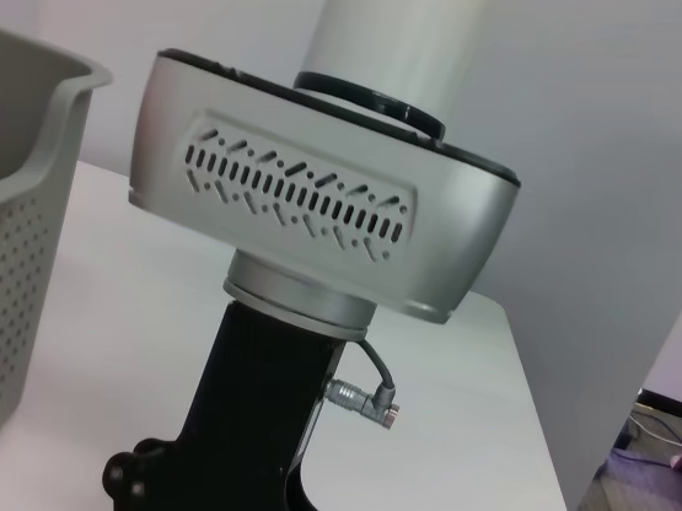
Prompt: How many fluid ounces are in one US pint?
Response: There are 16 US fluid ounces in one US pint.

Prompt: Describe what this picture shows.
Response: A silver and black device with a vented housing and a cable connector is seen over a white tabletop, with part of a grey perforated container at the left.

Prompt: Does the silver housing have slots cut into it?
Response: Yes, it has many slots.

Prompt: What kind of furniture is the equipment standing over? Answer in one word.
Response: Table

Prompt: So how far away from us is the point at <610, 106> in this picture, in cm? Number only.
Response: 80.2

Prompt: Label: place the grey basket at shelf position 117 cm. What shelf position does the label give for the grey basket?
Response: 117 cm

